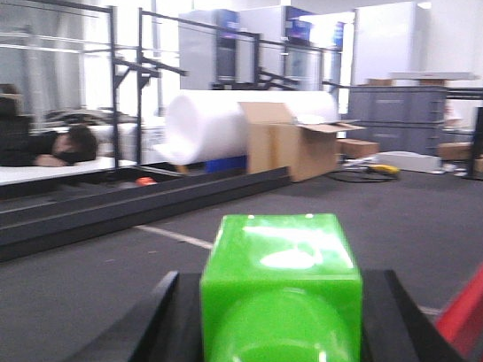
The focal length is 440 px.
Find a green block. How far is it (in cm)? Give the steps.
Position in the image: (282, 282)
Opposite edges: (202, 310), (361, 310)
Apparent size = 361 − 202 = 159 px
Actual size ≈ 3.4 cm
Distance from the camera = focal length × actual size / apparent size = 440 × 3.4 / 159 = 9.4 cm
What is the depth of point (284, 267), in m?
0.099
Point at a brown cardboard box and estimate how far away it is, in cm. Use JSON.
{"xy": [280, 142], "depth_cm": 192.4}
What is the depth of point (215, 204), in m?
1.497
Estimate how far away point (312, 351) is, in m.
0.083
